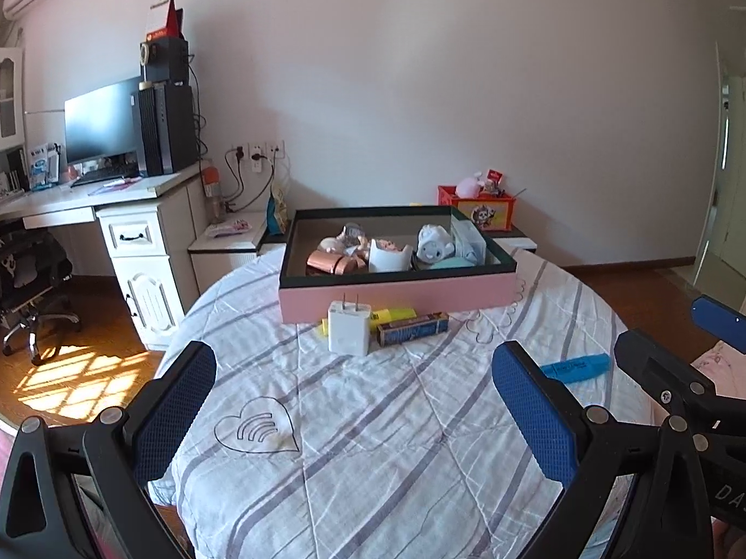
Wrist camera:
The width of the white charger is 1.7 in.
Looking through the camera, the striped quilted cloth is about 8.2 in away.
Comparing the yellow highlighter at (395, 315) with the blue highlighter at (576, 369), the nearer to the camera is the blue highlighter.
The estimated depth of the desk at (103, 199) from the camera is 38.7 in.
